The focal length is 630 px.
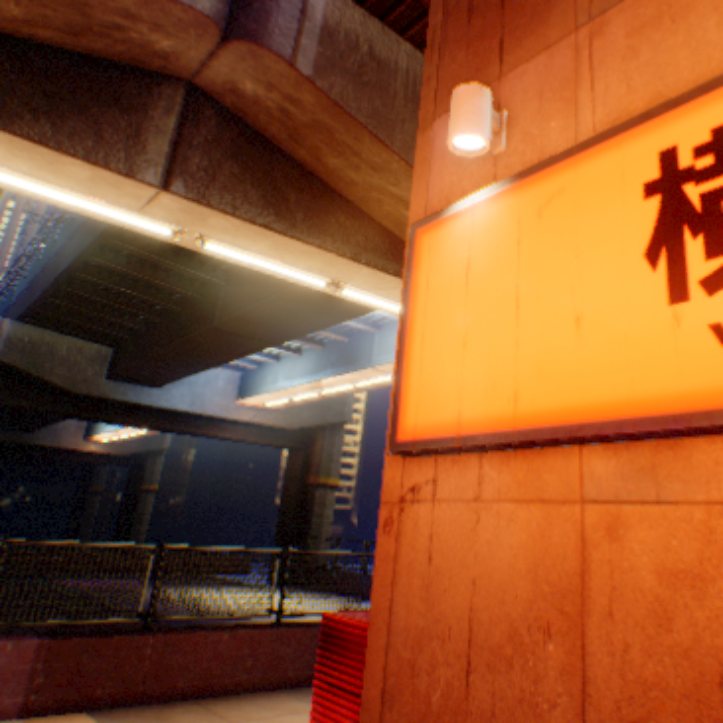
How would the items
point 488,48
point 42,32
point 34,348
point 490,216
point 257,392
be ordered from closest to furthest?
point 490,216, point 488,48, point 42,32, point 34,348, point 257,392

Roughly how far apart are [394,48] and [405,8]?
0.63 meters

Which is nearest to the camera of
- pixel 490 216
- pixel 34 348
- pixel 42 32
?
pixel 490 216

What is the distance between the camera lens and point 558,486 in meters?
3.27

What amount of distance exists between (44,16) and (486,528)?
6.76 m

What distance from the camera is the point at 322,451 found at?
108 ft

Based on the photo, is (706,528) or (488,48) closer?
(706,528)

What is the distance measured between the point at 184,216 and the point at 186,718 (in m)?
7.03

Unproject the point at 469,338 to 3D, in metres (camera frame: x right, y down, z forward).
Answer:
(0.67, -0.15, 3.81)

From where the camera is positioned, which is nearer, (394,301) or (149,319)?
(394,301)

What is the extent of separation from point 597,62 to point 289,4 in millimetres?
5046

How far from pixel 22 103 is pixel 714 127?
23.0ft

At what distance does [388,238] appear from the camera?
957 centimetres

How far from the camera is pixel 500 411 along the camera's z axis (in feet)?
11.3

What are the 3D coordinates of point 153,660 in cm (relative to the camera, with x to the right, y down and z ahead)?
(-303, 445, 1100)

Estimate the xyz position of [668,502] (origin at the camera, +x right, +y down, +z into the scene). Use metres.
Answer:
(1.38, 0.62, 2.74)

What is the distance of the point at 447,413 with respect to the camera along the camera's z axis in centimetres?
383

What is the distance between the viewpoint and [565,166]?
340 centimetres

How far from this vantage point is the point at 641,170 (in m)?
2.95

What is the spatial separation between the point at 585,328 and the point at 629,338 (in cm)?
27

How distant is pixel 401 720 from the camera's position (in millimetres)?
3910

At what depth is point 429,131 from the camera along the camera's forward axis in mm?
5072

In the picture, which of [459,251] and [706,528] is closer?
[706,528]
